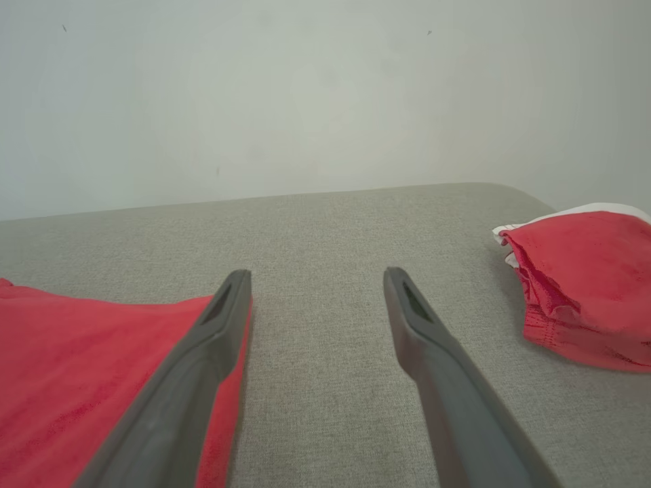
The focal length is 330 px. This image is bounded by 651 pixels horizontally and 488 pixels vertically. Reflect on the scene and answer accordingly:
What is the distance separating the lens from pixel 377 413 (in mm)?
193

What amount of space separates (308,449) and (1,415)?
17.0 cm

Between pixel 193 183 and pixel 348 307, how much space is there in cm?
48.5

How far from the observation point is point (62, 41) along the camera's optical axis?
1.712ft

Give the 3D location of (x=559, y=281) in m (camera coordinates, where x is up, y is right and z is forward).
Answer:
(-0.025, 0.156, 0.217)

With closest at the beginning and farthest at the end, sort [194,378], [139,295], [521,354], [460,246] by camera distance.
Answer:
1. [194,378]
2. [521,354]
3. [139,295]
4. [460,246]

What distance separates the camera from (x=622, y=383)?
7.91 inches

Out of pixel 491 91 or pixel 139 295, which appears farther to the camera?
pixel 491 91

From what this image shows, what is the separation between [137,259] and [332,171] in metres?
0.39

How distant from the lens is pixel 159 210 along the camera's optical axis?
45.7cm

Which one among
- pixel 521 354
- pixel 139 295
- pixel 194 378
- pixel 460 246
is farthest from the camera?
pixel 460 246

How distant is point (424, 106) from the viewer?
594mm

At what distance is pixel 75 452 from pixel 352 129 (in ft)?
1.88

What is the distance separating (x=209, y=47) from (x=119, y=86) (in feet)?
0.53

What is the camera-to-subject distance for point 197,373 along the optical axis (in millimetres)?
73

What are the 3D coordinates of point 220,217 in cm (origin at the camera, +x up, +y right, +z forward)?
(3.2, -13.2, 42.3)

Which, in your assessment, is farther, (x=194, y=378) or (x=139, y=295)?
(x=139, y=295)

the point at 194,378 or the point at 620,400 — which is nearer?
the point at 194,378

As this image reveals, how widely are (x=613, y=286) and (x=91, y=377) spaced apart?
0.34 meters

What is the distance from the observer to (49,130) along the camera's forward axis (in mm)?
578

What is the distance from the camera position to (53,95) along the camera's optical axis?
0.55 m

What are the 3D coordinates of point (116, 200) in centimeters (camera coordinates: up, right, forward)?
(8.1, -39.5, 64.1)

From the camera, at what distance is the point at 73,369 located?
18.9 cm
